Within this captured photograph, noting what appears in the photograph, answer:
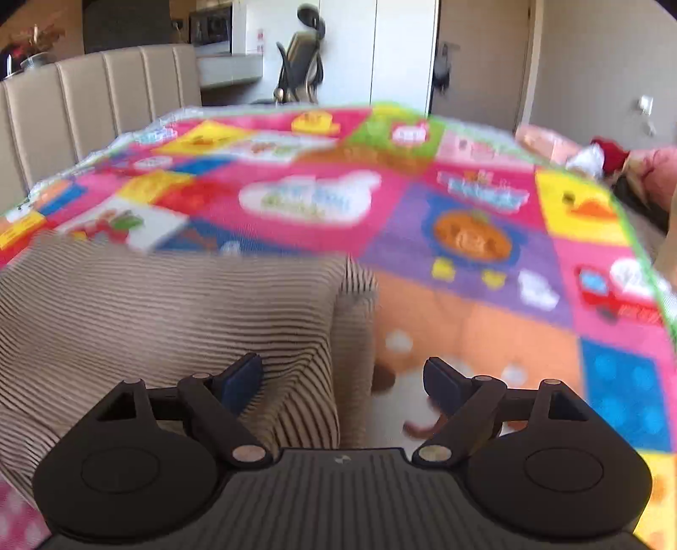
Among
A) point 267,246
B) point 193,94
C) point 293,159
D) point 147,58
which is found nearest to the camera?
point 267,246

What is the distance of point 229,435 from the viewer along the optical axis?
61mm

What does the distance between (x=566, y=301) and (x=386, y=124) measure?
1.935 ft

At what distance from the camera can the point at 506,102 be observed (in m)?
2.047

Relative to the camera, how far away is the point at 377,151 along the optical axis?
1.759 ft

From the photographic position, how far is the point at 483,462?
1.98 inches

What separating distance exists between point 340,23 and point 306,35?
0.433m

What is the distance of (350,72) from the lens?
67.47 inches

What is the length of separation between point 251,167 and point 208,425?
1.515 ft

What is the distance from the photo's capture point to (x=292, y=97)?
1.467 meters

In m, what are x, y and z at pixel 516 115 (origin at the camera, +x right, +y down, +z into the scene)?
(1.484, -1.450, 2.101)

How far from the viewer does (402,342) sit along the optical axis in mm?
194

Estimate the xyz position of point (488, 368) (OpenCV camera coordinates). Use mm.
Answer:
(90, 51, 176)

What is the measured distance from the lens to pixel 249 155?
0.512 meters

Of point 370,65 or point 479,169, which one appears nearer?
point 479,169

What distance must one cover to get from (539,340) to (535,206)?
28.7 centimetres

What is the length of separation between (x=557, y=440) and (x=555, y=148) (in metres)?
1.016

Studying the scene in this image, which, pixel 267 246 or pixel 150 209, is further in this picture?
pixel 150 209

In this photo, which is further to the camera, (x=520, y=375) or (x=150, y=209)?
(x=150, y=209)

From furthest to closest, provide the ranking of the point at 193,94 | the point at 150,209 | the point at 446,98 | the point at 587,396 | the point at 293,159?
1. the point at 446,98
2. the point at 193,94
3. the point at 293,159
4. the point at 150,209
5. the point at 587,396

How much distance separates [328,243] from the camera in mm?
282

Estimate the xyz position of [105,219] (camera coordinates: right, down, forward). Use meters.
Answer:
(-0.315, -0.088, 0.326)

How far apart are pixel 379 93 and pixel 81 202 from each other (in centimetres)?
191.2
